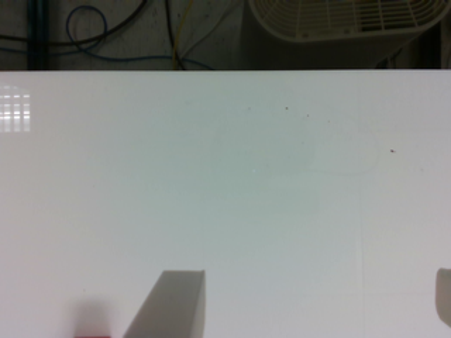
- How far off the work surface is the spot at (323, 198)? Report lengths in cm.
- It's 0.0 cm up.
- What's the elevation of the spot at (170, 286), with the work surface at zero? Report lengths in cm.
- It's 20.6 cm up.
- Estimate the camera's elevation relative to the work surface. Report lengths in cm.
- The camera is at 31.9 cm.
